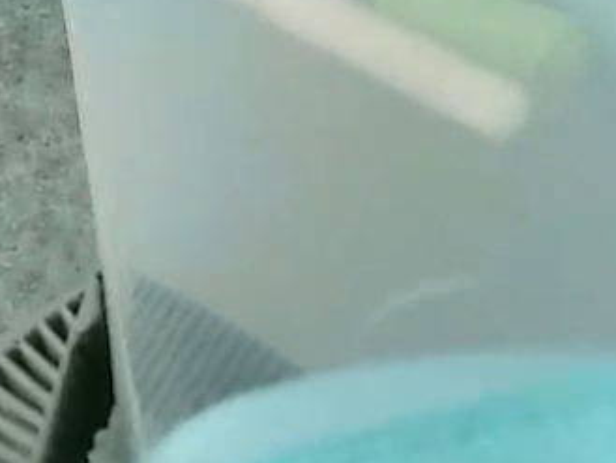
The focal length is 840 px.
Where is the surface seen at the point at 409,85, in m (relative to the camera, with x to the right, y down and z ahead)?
(0.022, -0.032, 0.185)

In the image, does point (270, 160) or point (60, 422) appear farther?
point (270, 160)

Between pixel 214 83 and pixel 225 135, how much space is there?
0.014 metres

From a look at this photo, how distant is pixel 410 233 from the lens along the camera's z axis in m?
0.166

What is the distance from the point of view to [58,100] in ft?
0.694

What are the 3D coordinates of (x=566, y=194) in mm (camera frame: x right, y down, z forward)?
(51, -8, 176)

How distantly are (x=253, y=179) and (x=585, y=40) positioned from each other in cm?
8.4

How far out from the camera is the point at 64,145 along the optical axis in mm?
206

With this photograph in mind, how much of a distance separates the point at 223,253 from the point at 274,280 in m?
0.011

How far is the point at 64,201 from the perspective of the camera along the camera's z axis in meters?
0.200

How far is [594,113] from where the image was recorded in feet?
0.612

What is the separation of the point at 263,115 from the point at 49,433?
0.104m

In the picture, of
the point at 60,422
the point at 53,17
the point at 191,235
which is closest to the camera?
the point at 60,422

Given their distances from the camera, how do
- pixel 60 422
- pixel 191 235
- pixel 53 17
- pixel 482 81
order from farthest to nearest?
1. pixel 53 17
2. pixel 482 81
3. pixel 191 235
4. pixel 60 422

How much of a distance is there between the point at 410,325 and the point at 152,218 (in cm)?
5.2

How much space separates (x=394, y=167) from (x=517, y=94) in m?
0.034

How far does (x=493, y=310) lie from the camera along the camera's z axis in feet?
0.533

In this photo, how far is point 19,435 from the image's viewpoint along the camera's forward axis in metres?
0.085

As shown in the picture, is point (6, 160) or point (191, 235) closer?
point (191, 235)

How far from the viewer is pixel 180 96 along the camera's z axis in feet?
0.582

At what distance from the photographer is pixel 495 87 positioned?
0.613 ft

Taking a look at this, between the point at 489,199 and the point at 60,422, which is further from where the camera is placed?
the point at 489,199

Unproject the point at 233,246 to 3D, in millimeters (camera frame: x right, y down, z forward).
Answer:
(-14, 3, 159)
